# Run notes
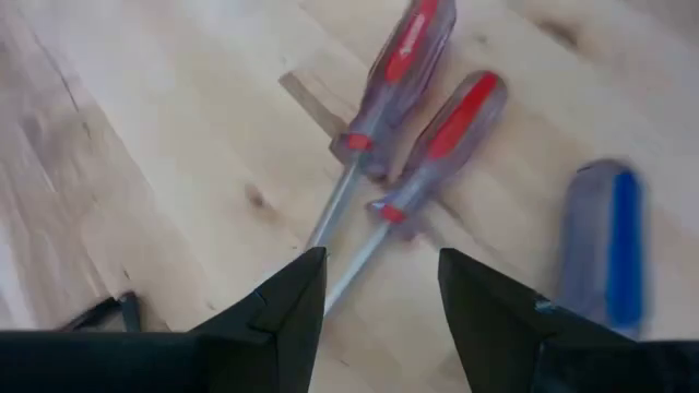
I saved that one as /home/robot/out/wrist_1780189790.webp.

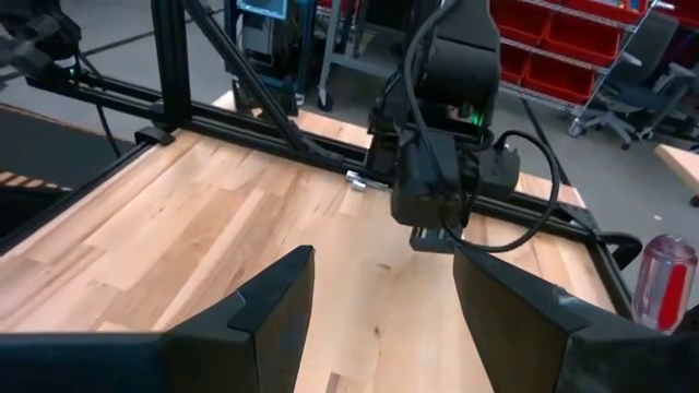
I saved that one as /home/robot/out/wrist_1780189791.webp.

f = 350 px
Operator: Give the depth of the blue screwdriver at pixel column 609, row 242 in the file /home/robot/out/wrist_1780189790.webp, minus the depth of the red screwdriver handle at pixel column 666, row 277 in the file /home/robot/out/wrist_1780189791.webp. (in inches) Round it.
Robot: -4 in.
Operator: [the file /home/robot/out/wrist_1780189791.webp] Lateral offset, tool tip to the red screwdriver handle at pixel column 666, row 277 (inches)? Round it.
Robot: 8 in right.
